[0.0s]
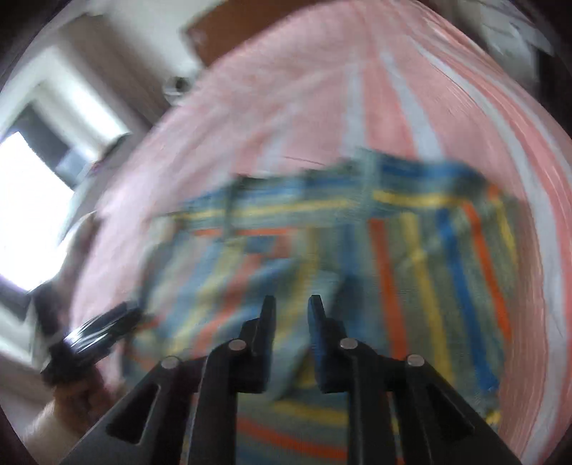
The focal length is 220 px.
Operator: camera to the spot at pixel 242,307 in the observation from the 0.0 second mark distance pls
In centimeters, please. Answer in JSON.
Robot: {"answer_cm": 16.0}
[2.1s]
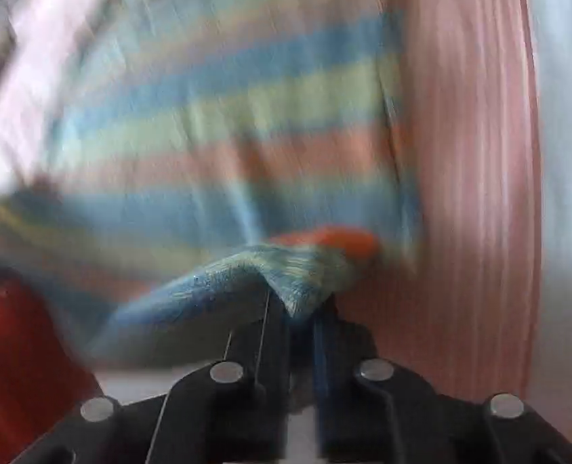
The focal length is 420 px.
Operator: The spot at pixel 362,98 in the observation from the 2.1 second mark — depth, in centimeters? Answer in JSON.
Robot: {"answer_cm": 16.0}
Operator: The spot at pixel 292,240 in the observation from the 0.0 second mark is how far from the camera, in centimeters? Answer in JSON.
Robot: {"answer_cm": 17.6}
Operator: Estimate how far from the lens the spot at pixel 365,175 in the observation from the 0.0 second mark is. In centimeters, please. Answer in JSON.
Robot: {"answer_cm": 17.7}
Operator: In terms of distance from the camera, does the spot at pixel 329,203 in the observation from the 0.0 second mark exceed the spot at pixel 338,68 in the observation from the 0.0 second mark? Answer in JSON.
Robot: {"answer": false}
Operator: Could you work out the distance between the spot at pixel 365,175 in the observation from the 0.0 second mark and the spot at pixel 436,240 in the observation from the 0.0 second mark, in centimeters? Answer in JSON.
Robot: {"answer_cm": 8.4}
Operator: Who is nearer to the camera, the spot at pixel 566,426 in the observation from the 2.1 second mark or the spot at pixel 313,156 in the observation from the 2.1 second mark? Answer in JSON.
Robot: {"answer": "spot at pixel 566,426 in the observation from the 2.1 second mark"}
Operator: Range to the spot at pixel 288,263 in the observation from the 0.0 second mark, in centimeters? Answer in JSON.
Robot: {"answer_cm": 16.6}
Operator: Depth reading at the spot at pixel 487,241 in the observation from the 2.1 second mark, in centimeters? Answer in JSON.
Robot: {"answer_cm": 11.7}
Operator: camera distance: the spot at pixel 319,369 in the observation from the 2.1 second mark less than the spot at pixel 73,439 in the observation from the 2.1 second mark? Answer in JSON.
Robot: {"answer": false}
